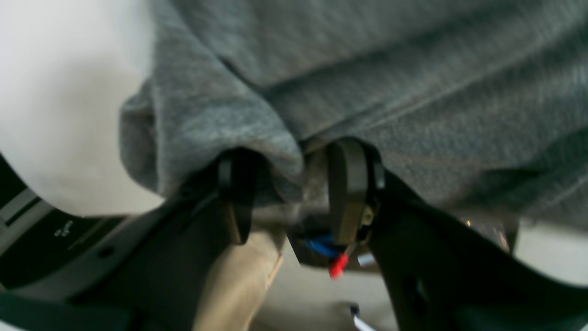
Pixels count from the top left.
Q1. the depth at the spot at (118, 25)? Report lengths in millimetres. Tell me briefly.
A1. 105 mm, roughly.

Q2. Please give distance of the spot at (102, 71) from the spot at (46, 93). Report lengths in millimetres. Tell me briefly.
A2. My estimate is 61 mm.

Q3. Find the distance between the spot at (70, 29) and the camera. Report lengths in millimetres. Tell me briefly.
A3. 114 mm, roughly.

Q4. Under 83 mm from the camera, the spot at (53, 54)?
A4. No

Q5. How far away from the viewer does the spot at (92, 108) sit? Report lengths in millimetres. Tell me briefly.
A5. It's roughly 142 mm from the lens.

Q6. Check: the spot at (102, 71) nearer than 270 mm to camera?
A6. Yes

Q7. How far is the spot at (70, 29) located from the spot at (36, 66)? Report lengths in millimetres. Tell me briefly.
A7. The distance is about 48 mm.

